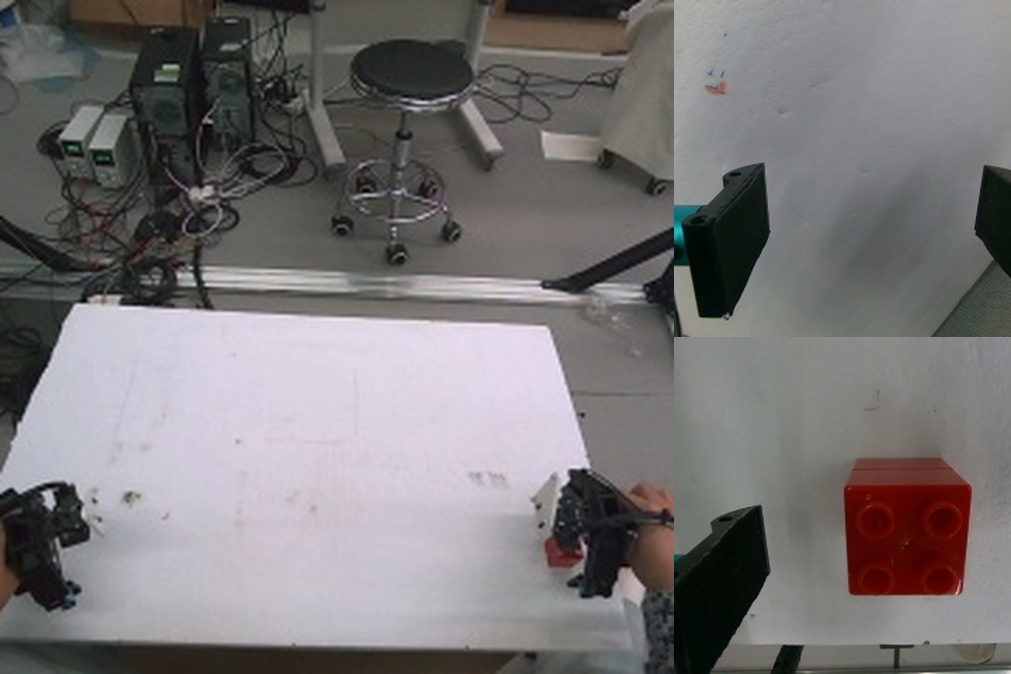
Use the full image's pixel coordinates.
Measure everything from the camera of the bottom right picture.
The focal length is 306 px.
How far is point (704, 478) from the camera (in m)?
0.115
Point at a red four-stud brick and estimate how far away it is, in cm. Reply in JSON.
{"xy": [907, 535], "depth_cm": 7.9}
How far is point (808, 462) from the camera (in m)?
0.114
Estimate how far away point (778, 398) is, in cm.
10.7
